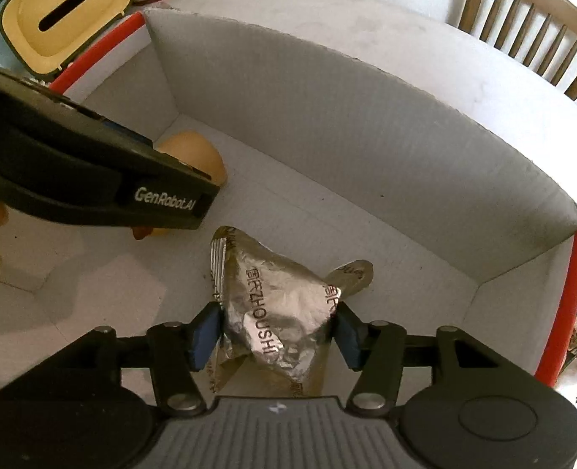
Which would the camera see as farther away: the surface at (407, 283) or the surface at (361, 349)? The surface at (407, 283) is the more distant one.
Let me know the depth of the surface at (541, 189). 10 centimetres or so.
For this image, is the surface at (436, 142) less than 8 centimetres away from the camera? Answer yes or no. no
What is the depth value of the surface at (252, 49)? About 15 centimetres from the camera.
